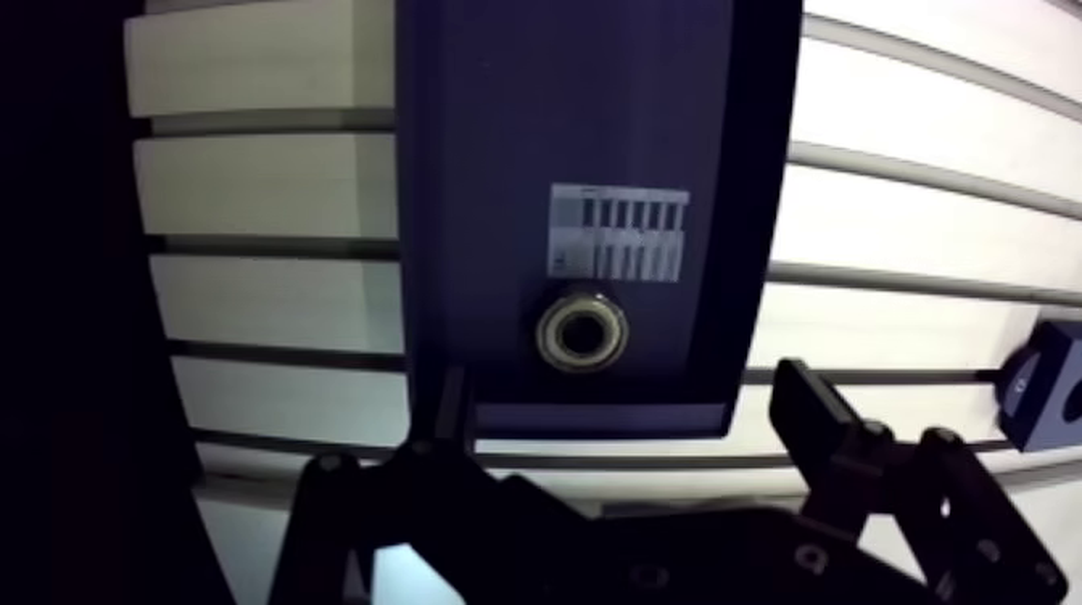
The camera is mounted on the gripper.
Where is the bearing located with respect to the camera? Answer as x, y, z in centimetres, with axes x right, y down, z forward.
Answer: (2.5, 0.7, 23.2)
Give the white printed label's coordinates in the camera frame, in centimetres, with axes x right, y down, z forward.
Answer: (3.7, -2.9, 22.0)
